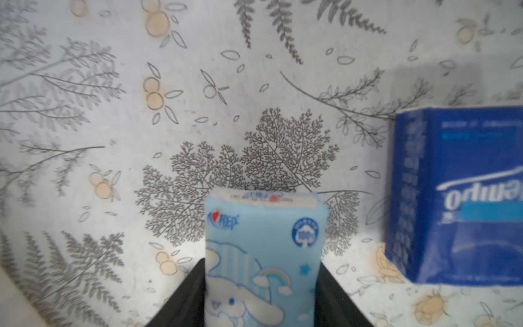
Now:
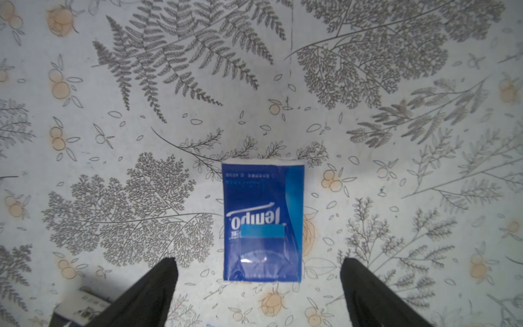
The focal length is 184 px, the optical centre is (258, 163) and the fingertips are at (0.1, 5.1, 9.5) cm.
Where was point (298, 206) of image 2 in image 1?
out of view
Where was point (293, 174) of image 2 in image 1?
out of view
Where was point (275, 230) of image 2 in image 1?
[518, 211]
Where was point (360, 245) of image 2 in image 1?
out of view
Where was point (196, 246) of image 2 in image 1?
[334, 234]
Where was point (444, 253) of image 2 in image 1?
out of view
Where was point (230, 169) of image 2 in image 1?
[449, 115]
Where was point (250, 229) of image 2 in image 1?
[477, 208]
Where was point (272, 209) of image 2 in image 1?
[519, 178]
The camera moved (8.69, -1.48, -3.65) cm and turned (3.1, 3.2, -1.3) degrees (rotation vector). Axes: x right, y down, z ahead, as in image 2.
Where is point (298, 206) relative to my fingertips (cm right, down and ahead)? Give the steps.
Match in image 1: out of view, so can't triangulate
Depth by eye ≈ 11.2 cm
Right of the camera = (x - centre x) · depth / focal length = (298 - 258) · 11.2 / 184 = 2.4 cm
Down from the camera = (y - centre y) · depth / focal length = (206 - 163) · 11.2 / 184 = 2.6 cm
From the fingertips = (right, down, depth) - fingertips = (2.4, 2.6, 11.2) - (0.1, 5.1, 9.5) = (2.3, -2.5, 1.7) cm
If I closed now, would that point be between the fingertips? no
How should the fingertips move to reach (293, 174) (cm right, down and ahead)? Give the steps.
Match in image 1: out of view, so can't triangulate
Depth by eye ≈ 11.1 cm
Right of the camera = (x - centre x) · depth / focal length = (293 - 258) · 11.1 / 184 = 2.1 cm
Down from the camera = (y - centre y) · depth / focal length = (174 - 163) · 11.1 / 184 = 0.7 cm
From the fingertips = (right, down, depth) - fingertips = (2.1, 0.7, 11.1) - (0.1, 5.1, 9.5) = (2.0, -4.4, 1.6) cm
If I closed now, would that point be between the fingertips? no
